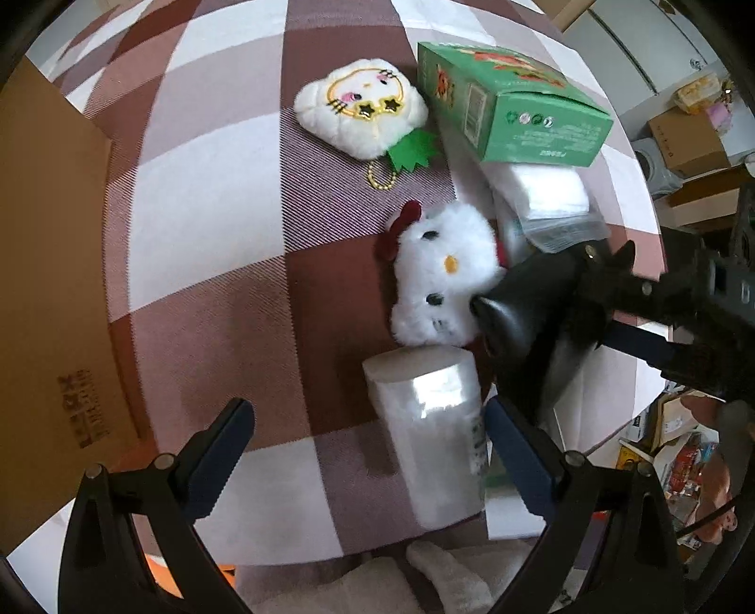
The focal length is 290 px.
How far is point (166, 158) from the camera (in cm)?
11.4
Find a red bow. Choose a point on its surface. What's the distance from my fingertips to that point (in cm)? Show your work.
Where the fingertips would meet: pixel (370, 391), depth: about 13.1 cm
Red bow: pixel (407, 219), depth: about 12.6 cm
Ahead = object depth - fingertip depth = 12.6 - 13.1 = -0.5 cm
Right of the fingertips: about 1.7 cm
Down from the fingertips: about -7.9 cm
Straight-line distance = sqrt(ahead^2 + right^2 + down^2) = sqrt((-0.5)^2 + 1.7^2 + (-7.9)^2) = 8.1 cm
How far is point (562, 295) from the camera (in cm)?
10.7
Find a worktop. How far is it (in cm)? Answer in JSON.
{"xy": [213, 189], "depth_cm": 11.9}
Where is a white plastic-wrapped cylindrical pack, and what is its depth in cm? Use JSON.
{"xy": [425, 425], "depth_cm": 9.4}
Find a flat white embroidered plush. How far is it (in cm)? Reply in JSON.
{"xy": [364, 104], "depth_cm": 11.8}
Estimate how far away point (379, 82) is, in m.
0.119
